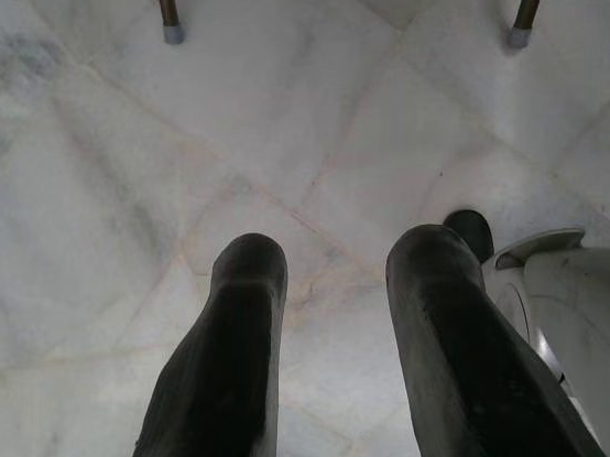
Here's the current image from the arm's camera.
> The spot at (x=413, y=249) vs the spot at (x=327, y=150), which is nearer the lens?
A) the spot at (x=327, y=150)
B) the spot at (x=413, y=249)
B
> what depth is the spot at (x=210, y=41) at
A) 58 cm
B) 177 cm
C) 33 cm
D) 101 cm
A
> The spot at (x=180, y=117): less than 100 cm from camera?
A) No
B) Yes
B
